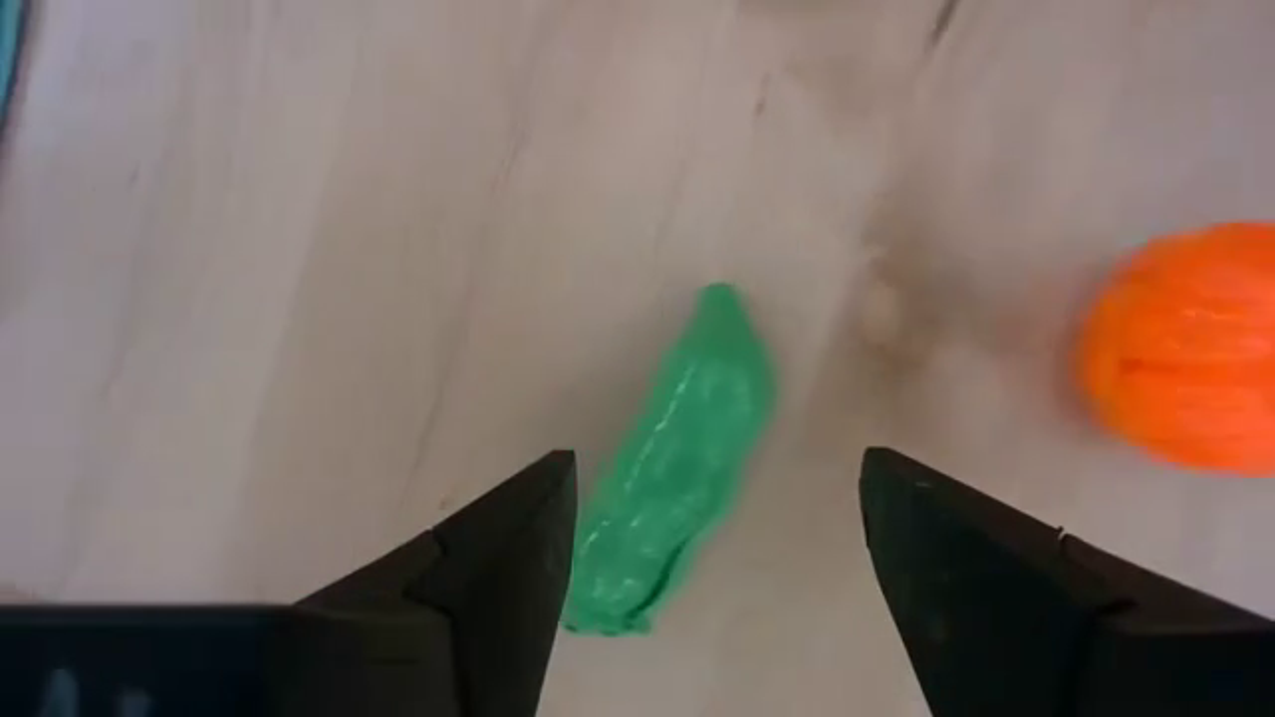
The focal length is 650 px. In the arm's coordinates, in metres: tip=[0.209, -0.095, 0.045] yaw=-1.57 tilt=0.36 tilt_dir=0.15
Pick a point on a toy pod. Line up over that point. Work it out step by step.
Toy pod: pixel (674, 463)
Where the gripper would land: (698, 452)
Offset right in the picture: about -0.006 m
Offset up in the picture: about -0.003 m
Picture right, in the arm's axes = (cos(yaw), sin(yaw)) = (cos(-1.57), sin(-1.57)) = (0.001, -1.000)
Picture up, in the arm's axes = (-sin(yaw), cos(yaw)) = (1.000, 0.001)
Move = offset right * picture right + offset up * picture up = -0.006 * (0.001, -1.000) + (-0.003) * (1.000, 0.001) = (-0.003, 0.006) m
Target = tip + move = (0.209, -0.095) + (-0.003, 0.006) = (0.206, -0.089) m
Length of the move = sqrt((-0.003)^2 + 0.006^2) = 0.007 m
Lined up to begin with (within 0.02 m)? 0.007 < 0.02, so yes
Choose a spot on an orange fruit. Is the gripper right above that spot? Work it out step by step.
Orange fruit: pixel (1190, 347)
Where the gripper would land: (698, 452)
Offset right in the picture: about 0.098 m
Offset up in the picture: about 0.022 m
Picture right, in the arm's axes = (cos(yaw), sin(yaw)) = (cos(-1.57), sin(-1.57)) = (0.001, -1.000)
Picture up, in the arm's axes = (-sin(yaw), cos(yaw)) = (1.000, 0.001)
Move = offset right * picture right + offset up * picture up = 0.098 * (0.001, -1.000) + 0.022 * (1.000, 0.001) = (0.022, -0.098) m
Target = tip + move = (0.209, -0.095) + (0.022, -0.098) = (0.231, -0.193) m
Length of the move = sqrt(0.022^2 + (-0.098)^2) = 0.100 m
Lined up (within 0.02 m)? 0.100 >= 0.02, so no
